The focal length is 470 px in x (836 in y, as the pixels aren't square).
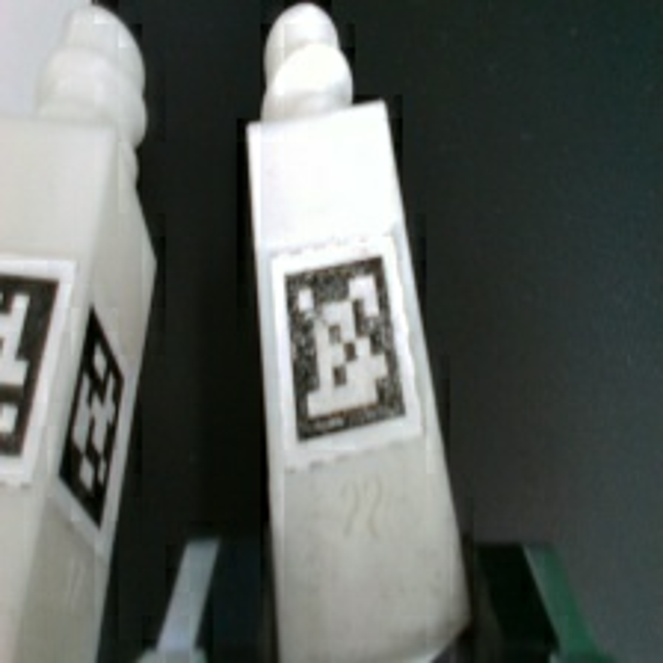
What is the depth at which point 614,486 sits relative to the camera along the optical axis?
0.377 feet

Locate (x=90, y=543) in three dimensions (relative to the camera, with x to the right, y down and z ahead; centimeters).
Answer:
(-4.8, 2.4, 9.1)

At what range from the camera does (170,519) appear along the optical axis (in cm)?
10.6

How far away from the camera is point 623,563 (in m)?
0.110

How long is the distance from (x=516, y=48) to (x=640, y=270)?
0.055 m

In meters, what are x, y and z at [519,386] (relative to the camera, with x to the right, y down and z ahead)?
(0.047, 0.009, 0.121)

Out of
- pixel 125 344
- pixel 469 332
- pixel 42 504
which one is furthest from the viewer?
pixel 469 332

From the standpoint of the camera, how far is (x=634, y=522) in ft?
0.370

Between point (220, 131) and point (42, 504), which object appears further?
point (220, 131)

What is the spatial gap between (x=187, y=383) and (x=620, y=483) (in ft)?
0.351

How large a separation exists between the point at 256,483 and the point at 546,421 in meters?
0.073

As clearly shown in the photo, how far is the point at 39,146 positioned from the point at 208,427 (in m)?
0.048

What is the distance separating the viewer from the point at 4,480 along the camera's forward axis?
7.5 centimetres

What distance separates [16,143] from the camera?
94 mm

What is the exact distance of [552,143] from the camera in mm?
145

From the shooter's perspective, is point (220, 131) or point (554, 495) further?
point (220, 131)

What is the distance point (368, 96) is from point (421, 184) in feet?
0.080

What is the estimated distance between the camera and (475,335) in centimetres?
12.4

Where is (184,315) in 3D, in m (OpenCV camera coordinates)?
(-0.039, -0.002, 0.120)

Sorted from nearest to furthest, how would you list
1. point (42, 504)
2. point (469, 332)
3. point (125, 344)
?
point (42, 504), point (125, 344), point (469, 332)

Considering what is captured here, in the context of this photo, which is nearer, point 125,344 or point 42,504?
point 42,504

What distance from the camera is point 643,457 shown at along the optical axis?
118 millimetres

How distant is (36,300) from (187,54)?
0.252ft
